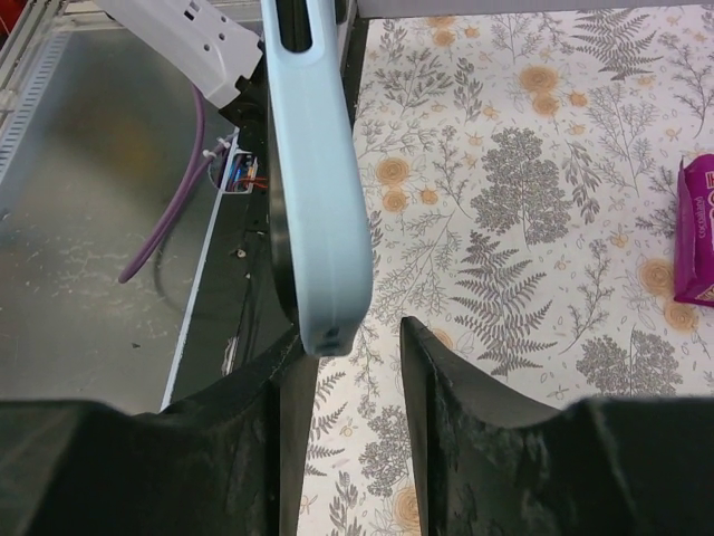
Query: Estimate depth: point 273,36.
Options: 0.13 meters | 0.07 meters
Result: 0.07 meters
Query: Report the depth value at point 615,340.
Options: 0.61 meters | 0.90 meters | 0.42 meters | 0.28 meters
Result: 0.42 meters
Query: So how far away from us is point 538,41 in this picture?
Options: 0.56 meters | 0.28 meters | 1.12 meters
Result: 0.56 meters
Query: Under 0.7 meters from the camera, point 580,140?
Options: No | Yes
Result: Yes
Query: Point 624,316 is how far from the camera?
Options: 0.42 meters | 0.91 meters
Result: 0.42 meters
